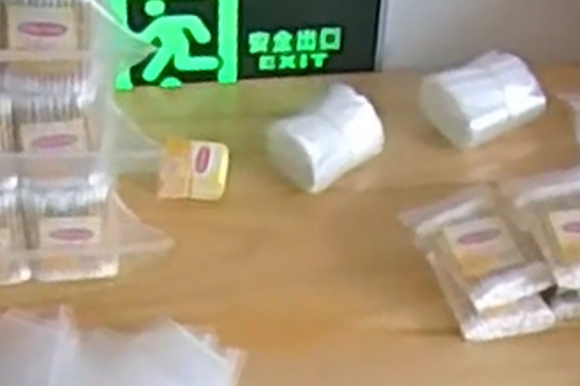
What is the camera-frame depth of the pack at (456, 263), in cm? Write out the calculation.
Opposite edges: (448, 195), (522, 335)
True size across the view ≈ 10.1 cm
Apparent size = √((522 - 448)² + (335 - 195)²) = 158 px
Focal length ≈ 1190 px
Depth = focal length × true size / apparent size = 1190 × 10.1 / 158 = 76.1 cm
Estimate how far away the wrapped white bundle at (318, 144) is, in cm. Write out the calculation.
Opposite edges: (275, 167), (374, 106)
True size across the view ≈ 8.4 cm
Apparent size = √((374 - 275)² + (167 - 106)²) = 116 px
Depth = focal length × true size / apparent size = 1190 × 8.4 / 116 = 86.2 cm
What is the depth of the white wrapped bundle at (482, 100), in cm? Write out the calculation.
Opposite edges: (429, 122), (533, 72)
True size across the view ≈ 8.5 cm
Apparent size = √((533 - 429)² + (122 - 72)²) = 115 px
Depth = focal length × true size / apparent size = 1190 × 8.5 / 115 = 88.0 cm
